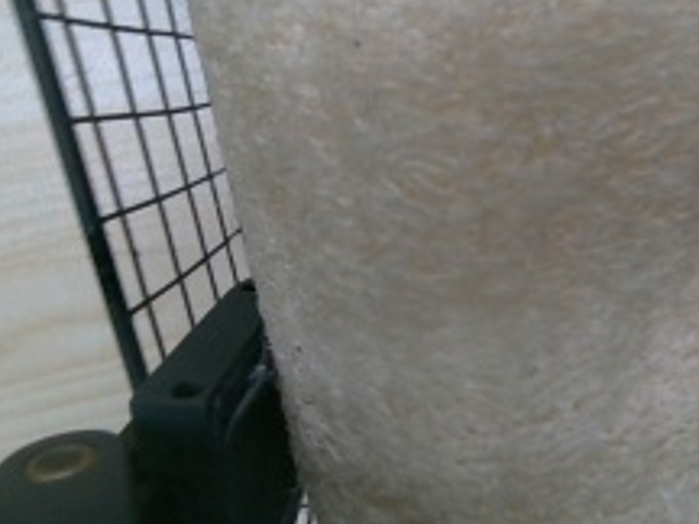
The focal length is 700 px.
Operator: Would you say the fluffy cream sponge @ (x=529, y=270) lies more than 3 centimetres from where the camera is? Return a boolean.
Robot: True
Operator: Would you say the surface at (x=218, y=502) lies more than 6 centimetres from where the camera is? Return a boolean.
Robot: True
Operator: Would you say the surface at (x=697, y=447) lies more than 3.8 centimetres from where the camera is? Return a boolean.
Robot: True
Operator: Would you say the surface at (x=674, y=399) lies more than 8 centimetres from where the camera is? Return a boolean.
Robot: False
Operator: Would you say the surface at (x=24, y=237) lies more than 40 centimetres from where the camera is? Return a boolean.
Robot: False
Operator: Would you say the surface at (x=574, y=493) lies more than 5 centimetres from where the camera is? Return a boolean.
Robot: True
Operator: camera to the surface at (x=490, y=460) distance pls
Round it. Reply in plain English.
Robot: 6 centimetres or so.
